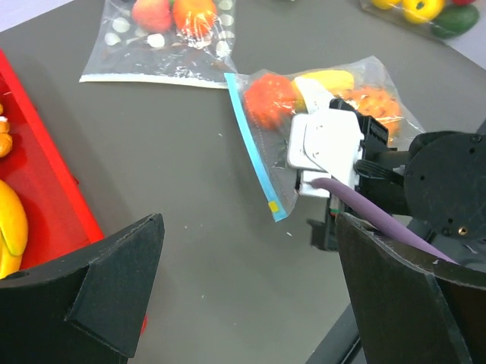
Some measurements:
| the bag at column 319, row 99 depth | 0.40 m. |
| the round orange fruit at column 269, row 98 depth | 0.43 m. |
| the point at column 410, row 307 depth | 0.08 m. |
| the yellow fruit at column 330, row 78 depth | 0.45 m. |
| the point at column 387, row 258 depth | 0.09 m. |
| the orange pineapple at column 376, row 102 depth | 0.40 m. |
